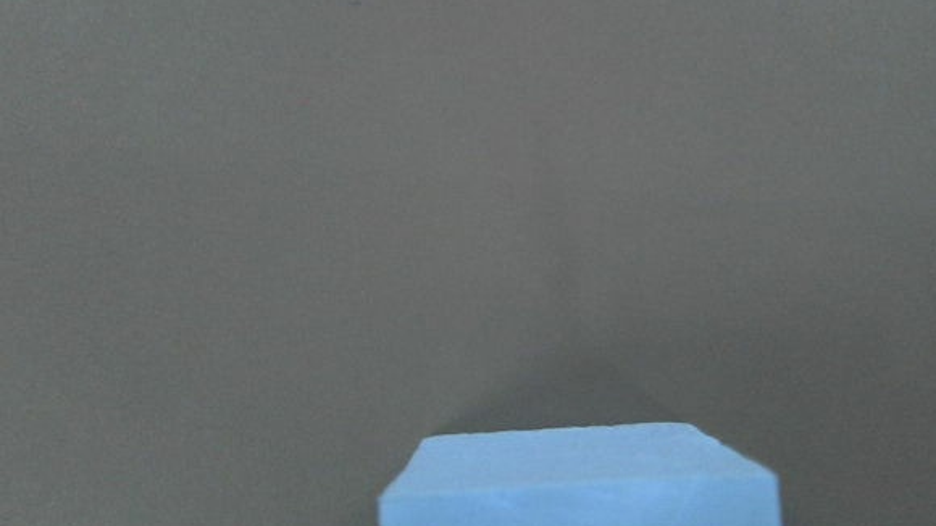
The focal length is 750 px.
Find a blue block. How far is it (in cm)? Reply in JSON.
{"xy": [581, 491], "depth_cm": 11.4}
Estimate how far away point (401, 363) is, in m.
0.177
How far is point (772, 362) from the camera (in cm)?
17.8
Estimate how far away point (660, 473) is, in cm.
11.9
